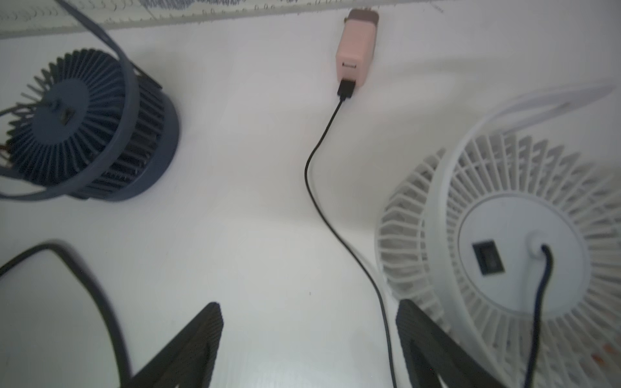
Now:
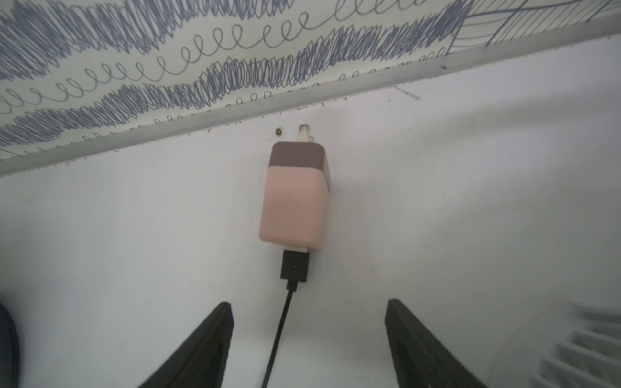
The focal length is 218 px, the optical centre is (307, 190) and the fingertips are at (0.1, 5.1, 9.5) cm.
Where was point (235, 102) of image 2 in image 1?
[314, 1]
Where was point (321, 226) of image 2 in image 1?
[368, 56]
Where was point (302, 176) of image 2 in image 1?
[365, 26]
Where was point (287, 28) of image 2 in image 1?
out of view
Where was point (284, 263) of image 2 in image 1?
[339, 87]
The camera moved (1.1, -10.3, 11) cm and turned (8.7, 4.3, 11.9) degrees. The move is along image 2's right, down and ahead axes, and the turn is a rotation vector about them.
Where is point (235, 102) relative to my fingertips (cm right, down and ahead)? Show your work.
Match in image 1: (314, 1)
Lens distortion: small, but non-square pixels can throw off triangulation
Estimated depth ~ 19.8 cm
Right of the camera ~ -6.6 cm
Down from the camera ~ -7.5 cm
From the fingertips = (right, down, depth) - fingertips = (-6.6, -7.5, 19.8) - (0.1, 5.1, 9.5) = (-6.7, -12.6, 10.3) cm
Would the fingertips close on that exact spot? no
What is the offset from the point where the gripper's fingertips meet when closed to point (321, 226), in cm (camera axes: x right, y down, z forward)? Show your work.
Match in image 1: (368, 56)
Lens distortion: small, but non-square pixels can throw off triangulation
Estimated depth ~ 10.6 cm
Right of the camera ~ 0.6 cm
Down from the camera ~ 1.6 cm
From the fingertips = (right, down, depth) - fingertips = (0.6, 1.6, 10.6) - (0.1, 5.1, 9.5) = (0.5, -3.5, 1.1) cm
Would the fingertips close on that exact spot? no
